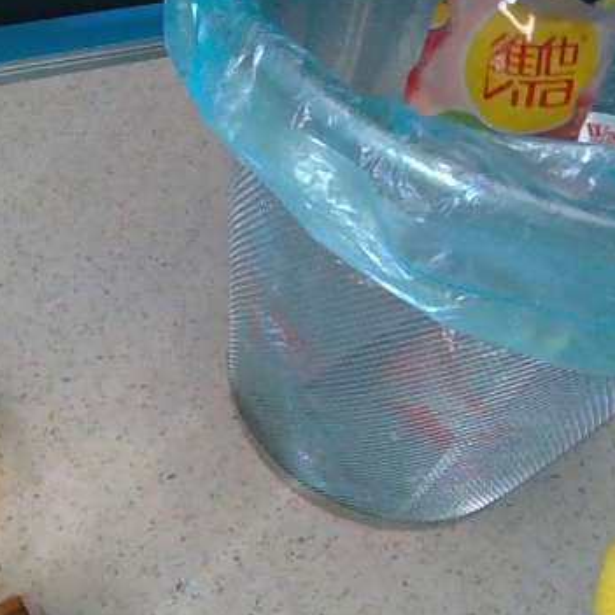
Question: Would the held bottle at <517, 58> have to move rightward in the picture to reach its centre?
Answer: no

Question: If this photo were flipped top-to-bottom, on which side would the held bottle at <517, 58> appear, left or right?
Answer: right

